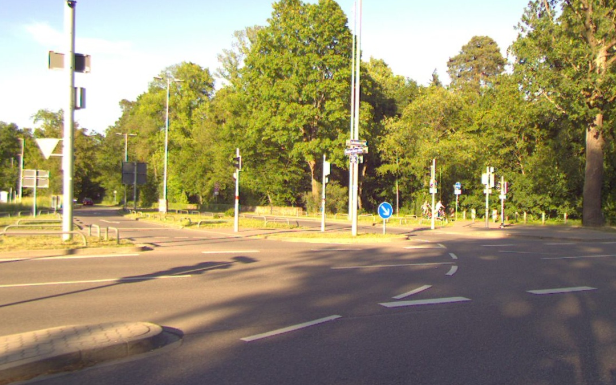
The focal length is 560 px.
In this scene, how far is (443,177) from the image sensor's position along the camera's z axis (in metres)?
55.5

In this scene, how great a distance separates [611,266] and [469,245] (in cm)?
448

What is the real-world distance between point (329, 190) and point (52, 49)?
4079 cm

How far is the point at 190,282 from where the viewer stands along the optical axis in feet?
27.3

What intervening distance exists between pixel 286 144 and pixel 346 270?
46307mm

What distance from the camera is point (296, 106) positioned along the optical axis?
5162 centimetres

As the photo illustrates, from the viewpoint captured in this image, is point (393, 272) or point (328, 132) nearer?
point (393, 272)

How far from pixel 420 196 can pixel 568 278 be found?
40124 mm

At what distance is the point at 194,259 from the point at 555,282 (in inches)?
259

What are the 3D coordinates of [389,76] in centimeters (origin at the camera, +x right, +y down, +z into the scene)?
(1051, -1446, 7217)

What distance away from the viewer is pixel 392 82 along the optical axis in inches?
2856

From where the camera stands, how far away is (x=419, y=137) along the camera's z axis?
5176 centimetres

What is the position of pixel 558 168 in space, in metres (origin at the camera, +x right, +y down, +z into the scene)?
(19.96, -1.83, 44.14)

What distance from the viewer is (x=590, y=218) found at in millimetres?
29180

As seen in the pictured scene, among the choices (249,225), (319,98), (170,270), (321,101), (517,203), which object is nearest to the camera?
(170,270)

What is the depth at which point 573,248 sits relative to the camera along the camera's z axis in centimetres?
1473

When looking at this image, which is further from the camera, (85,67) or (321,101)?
(321,101)

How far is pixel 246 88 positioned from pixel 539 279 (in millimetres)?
51807

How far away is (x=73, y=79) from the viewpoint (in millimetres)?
14141

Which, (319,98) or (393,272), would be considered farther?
(319,98)

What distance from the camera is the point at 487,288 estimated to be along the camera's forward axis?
8369mm

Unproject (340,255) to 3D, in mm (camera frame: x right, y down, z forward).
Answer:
(700, 1302, 11997)

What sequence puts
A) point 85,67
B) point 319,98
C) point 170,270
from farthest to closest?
point 319,98, point 85,67, point 170,270
